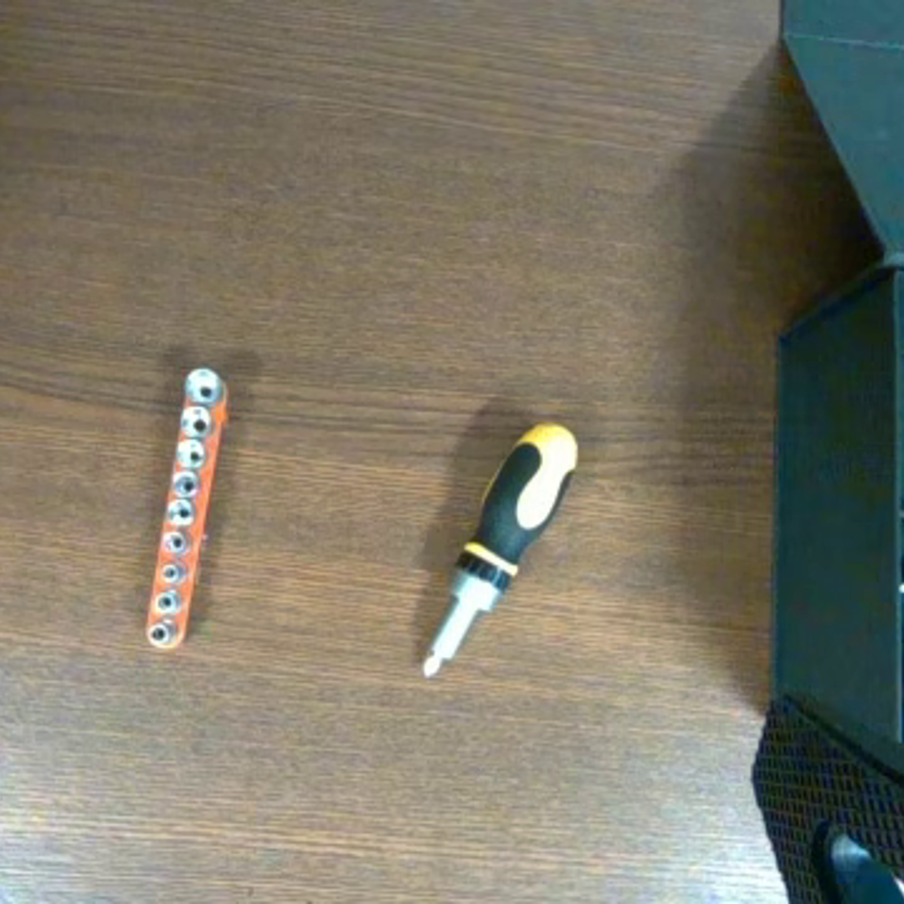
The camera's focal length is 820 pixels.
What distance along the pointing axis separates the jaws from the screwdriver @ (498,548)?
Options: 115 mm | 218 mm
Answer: 218 mm
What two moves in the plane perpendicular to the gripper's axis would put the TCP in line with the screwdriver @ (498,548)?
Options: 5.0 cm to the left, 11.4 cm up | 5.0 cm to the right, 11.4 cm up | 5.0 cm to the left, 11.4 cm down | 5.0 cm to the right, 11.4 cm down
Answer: 5.0 cm to the right, 11.4 cm down
